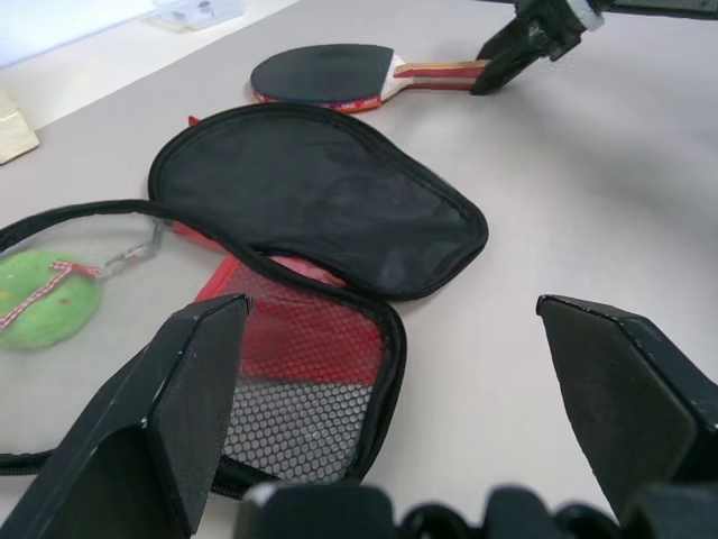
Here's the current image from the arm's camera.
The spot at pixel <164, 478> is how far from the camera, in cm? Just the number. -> 6.2
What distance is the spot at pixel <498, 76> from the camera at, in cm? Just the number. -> 38.9
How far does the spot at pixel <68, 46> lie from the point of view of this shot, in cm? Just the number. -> 54.0
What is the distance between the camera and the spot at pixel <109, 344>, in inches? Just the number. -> 8.7
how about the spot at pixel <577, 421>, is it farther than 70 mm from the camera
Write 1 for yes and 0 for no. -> 1
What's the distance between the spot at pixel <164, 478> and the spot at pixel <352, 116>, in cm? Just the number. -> 34.9
